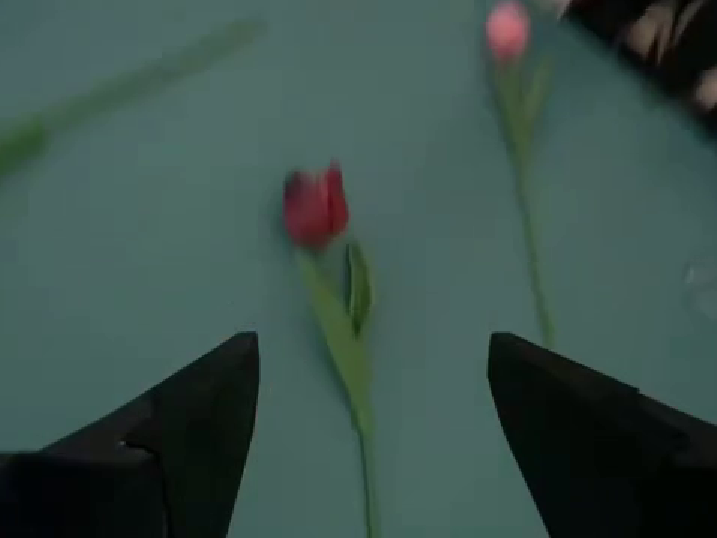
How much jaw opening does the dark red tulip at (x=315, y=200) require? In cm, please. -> 3.7cm
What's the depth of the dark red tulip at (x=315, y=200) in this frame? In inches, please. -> 11.0in
